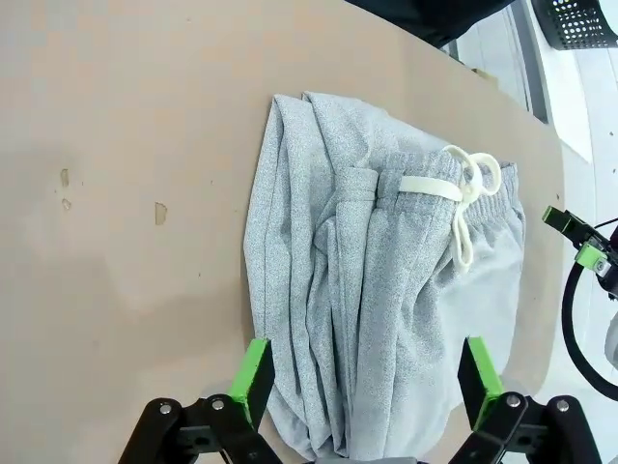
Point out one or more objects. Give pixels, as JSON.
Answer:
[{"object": "off-white drawstring", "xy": [463, 198]}]

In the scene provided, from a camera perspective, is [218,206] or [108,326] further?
[218,206]

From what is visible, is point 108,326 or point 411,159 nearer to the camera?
point 108,326

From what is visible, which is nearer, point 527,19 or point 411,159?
point 411,159

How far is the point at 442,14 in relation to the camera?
0.416 metres

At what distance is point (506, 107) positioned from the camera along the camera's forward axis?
1.407 ft

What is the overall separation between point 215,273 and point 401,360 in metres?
0.120

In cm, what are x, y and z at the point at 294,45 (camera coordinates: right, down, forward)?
(-1.0, -13.8, 22.8)

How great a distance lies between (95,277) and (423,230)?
0.596ft

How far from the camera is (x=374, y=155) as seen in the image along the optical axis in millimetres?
239

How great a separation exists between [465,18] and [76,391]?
0.601 m

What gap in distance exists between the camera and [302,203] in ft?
0.716

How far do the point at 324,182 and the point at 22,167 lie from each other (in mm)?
186

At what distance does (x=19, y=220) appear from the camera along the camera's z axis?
138 mm

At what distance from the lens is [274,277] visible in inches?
8.59

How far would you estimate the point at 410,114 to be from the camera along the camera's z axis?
30.0 cm

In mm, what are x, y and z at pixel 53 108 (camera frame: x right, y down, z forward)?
(-137, -69, 144)

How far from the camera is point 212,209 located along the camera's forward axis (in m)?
0.202
